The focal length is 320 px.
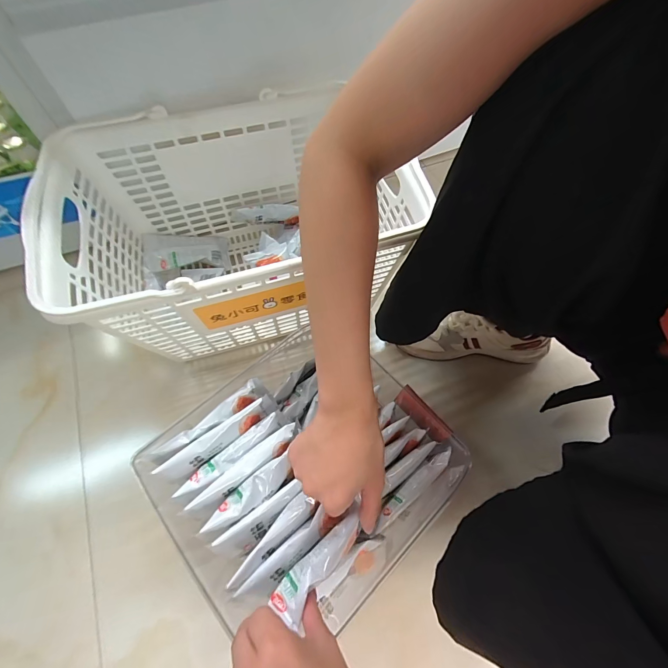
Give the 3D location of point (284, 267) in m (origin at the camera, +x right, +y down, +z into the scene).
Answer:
(-0.052, -0.070, 0.342)

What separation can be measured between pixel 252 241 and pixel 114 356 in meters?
0.308

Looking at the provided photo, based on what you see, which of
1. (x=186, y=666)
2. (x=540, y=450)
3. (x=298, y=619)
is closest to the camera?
(x=298, y=619)

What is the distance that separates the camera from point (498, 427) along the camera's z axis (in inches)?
19.72

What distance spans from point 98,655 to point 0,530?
7.74 inches

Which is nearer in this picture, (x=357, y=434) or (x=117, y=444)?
(x=357, y=434)

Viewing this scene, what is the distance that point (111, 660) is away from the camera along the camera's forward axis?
37.2cm

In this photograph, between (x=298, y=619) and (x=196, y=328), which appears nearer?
(x=298, y=619)

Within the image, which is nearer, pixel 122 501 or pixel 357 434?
pixel 357 434

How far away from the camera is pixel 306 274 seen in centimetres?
27.4

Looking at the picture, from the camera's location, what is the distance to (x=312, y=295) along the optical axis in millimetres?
274

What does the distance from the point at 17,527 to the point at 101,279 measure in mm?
335

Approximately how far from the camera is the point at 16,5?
0.349 metres

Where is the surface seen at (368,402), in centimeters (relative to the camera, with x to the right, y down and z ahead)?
(2.9, 5.9, 27.5)

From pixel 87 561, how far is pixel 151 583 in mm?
88

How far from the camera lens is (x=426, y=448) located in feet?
1.340

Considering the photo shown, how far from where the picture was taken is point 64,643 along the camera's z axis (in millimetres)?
380

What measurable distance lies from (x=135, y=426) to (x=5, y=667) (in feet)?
0.915

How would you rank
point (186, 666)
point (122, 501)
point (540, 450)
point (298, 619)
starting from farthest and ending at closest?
point (540, 450)
point (122, 501)
point (186, 666)
point (298, 619)

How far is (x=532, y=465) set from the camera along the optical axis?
469mm

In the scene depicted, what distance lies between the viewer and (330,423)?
0.284m

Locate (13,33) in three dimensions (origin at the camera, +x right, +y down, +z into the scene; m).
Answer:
(-0.349, -0.327, 0.352)

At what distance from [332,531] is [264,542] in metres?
0.065
